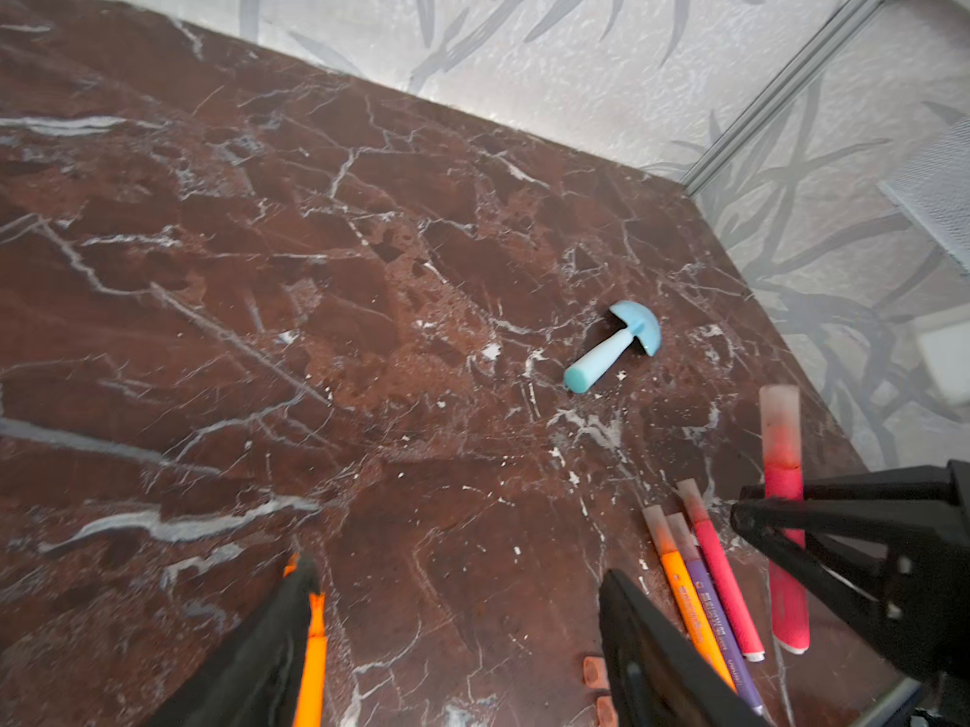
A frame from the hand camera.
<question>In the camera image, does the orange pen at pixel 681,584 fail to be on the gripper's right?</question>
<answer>No.</answer>
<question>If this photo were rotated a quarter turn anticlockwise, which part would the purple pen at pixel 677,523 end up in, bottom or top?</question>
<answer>Top.</answer>
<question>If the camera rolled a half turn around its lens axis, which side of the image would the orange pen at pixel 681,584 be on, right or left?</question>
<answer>Left.</answer>
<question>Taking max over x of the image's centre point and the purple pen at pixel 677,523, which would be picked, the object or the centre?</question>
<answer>The object.</answer>
